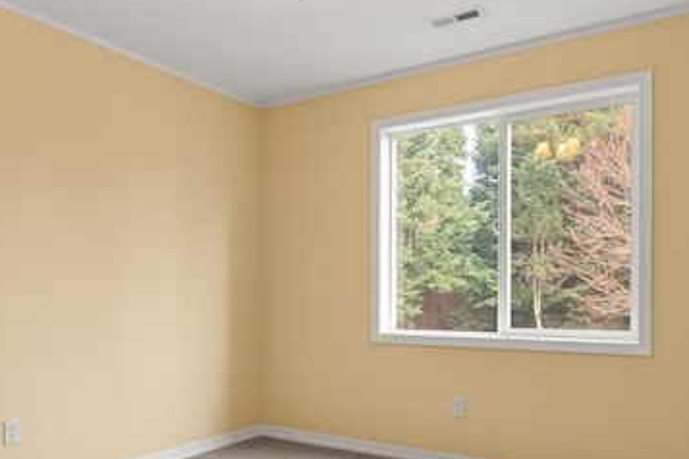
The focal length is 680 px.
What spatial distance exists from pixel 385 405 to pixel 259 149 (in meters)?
2.11

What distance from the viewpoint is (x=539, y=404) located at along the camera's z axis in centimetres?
389

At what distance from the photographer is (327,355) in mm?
4750

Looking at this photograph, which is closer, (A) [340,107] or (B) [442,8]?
(B) [442,8]

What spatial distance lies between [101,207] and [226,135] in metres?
1.29

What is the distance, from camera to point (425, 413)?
4.30m

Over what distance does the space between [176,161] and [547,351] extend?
8.39 feet

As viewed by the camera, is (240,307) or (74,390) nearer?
(74,390)

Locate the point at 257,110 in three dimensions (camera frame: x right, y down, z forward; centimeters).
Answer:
(-67, -90, 519)

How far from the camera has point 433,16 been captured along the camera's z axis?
366 cm

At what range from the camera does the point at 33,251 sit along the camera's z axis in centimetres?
344

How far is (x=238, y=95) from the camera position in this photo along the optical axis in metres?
4.95

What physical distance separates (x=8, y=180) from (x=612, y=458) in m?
3.44

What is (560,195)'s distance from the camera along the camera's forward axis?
160 inches

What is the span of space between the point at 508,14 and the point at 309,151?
5.85 feet

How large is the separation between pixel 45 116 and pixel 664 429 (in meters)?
3.59

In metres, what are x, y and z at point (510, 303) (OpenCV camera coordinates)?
(0.99, 0.45, 4.17)

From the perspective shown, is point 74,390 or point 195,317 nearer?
point 74,390

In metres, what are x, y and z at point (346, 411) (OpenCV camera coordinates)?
(0.01, 1.24, 4.62)

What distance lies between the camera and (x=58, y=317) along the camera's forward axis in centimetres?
355

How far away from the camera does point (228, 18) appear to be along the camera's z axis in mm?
3628
